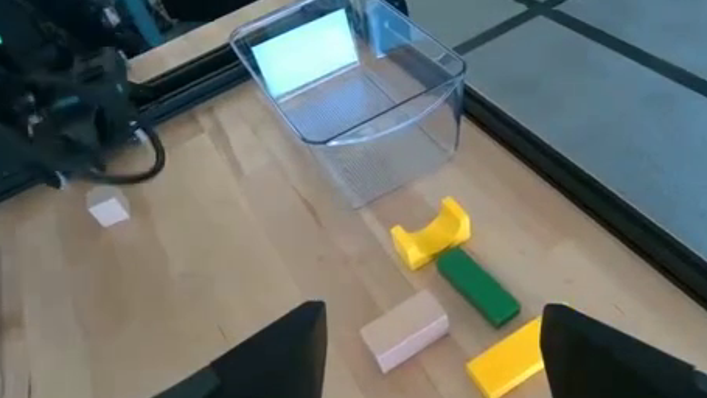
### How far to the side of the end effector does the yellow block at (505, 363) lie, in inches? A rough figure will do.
It comes to 3 in right.

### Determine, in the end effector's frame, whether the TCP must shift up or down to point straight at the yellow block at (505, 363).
Go down.

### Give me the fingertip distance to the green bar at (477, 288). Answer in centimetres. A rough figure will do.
Approximately 29 cm.

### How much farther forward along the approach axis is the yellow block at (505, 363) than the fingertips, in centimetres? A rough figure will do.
Something like 20 cm.

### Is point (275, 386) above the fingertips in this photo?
No.

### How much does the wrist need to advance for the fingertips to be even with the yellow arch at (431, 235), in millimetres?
About 307 mm along the axis.

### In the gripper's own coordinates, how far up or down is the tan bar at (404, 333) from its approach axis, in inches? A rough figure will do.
The up/down move of the end effector in its own frame that lines it up with the tan bar at (404, 333) is 5 in down.

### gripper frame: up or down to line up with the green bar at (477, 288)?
In the end effector's frame, pointing straight at the green bar at (477, 288) requires the gripper to move down.

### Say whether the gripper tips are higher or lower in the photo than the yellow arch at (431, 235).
In the photo, the gripper tips appear lower than the yellow arch at (431, 235).

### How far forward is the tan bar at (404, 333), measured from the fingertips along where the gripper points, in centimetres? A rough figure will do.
22 cm more.

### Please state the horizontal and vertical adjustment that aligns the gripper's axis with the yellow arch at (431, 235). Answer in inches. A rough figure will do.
It's 1 in right and 3 in down in the gripper's frame.

